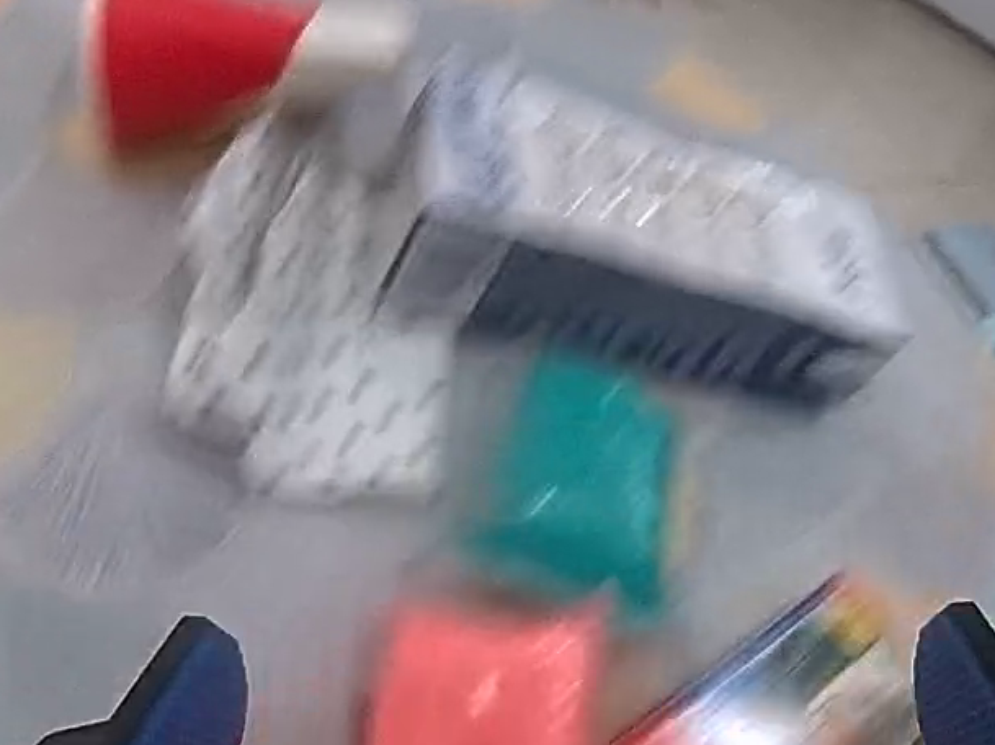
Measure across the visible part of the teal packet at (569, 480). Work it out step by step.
True span ≈ 4.0 cm
Edge pixels: (487, 454), (670, 513)
Span in pixels = √((670 − 487)² + (513 − 454)²) = 192 px
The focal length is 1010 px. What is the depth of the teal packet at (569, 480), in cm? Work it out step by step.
Depth = focal length × true span ÷ span in pixels = 1010 × 4.0 ÷ 192 = 21.0 cm
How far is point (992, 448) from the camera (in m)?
0.301
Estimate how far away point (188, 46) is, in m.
0.197
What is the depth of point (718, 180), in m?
0.260
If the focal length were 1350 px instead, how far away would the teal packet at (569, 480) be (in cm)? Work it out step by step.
Depth = focal length × true span ÷ span in pixels = 1350 × 4.0 ÷ 192 = 28.1 cm
